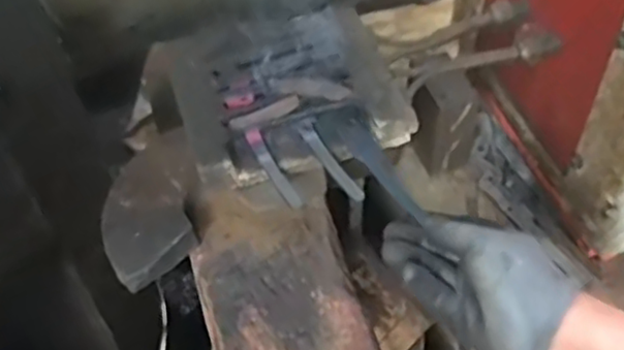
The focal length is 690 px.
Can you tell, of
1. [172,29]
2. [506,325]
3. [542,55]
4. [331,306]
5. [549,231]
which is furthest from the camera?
[172,29]

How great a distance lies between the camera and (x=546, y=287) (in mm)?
413

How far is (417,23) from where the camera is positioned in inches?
55.18

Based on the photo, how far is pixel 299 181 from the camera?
1.878 feet

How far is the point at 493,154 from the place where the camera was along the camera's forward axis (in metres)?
0.76

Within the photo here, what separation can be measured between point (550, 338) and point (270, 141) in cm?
26.6

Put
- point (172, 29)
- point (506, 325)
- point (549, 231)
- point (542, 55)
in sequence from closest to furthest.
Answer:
point (506, 325) < point (542, 55) < point (549, 231) < point (172, 29)

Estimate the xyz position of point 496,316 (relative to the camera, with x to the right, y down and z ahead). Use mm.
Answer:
(112, 86, 420)

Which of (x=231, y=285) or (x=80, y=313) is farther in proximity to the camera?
(x=80, y=313)

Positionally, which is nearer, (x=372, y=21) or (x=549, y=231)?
(x=549, y=231)

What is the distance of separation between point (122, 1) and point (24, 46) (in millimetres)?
851

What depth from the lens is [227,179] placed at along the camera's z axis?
53.8 cm

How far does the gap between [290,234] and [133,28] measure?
0.92m

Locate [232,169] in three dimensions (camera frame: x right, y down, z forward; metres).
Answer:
(-0.061, -0.004, 0.534)

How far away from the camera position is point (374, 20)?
1.40 metres

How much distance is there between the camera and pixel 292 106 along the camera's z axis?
0.56 m

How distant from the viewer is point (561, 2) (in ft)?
1.95

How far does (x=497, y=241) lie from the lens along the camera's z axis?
0.44 metres

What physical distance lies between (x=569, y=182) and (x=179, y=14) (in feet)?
3.17

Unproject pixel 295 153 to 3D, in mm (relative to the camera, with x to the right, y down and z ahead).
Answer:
(-13, -18, 556)

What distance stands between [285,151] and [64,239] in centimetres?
20.6

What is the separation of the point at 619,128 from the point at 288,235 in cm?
27.4

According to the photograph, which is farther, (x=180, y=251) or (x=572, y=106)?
(x=572, y=106)
